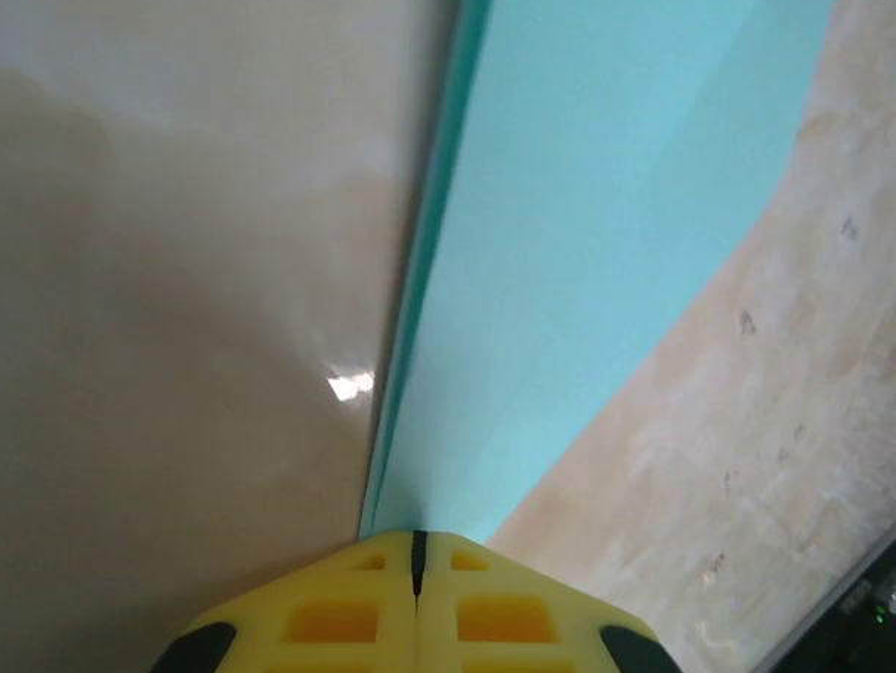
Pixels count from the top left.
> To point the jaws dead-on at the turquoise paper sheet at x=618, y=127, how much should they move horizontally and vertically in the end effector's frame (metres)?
right by 0.031; up by 0.064
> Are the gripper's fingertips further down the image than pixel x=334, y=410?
yes
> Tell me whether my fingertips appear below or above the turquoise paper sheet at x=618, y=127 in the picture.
below
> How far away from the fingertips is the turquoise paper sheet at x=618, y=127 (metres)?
0.076
